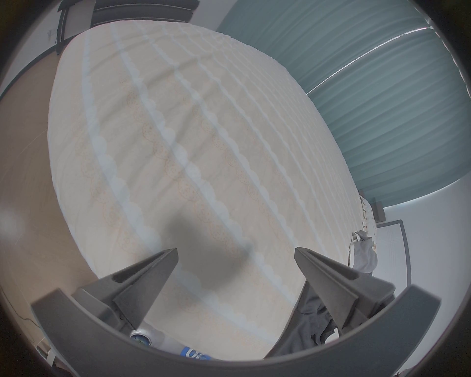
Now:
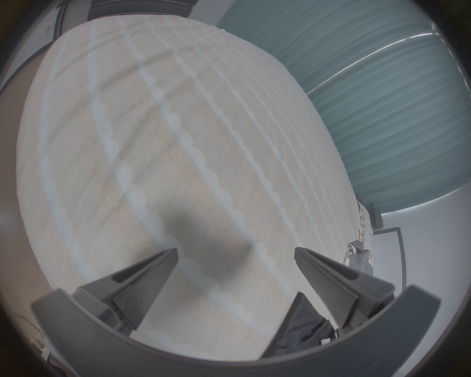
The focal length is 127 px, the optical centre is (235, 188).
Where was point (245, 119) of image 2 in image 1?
[261, 119]
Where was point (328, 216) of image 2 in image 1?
[332, 204]
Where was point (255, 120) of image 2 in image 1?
[268, 119]
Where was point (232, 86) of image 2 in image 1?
[247, 91]
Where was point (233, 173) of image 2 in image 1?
[257, 159]
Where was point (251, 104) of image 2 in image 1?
[264, 106]
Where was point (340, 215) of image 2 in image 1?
[343, 205]
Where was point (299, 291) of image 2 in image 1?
hidden
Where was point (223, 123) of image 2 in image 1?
[246, 121]
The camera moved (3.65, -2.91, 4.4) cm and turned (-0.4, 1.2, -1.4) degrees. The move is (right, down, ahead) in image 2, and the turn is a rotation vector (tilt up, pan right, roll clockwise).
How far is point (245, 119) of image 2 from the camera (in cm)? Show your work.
Match in image 1: (261, 119)
Lens distortion: too large to triangulate
Depth ≈ 20.9 cm
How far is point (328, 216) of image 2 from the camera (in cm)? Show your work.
Match in image 1: (332, 204)
Lens distortion: too large to triangulate
Depth ≈ 33.3 cm
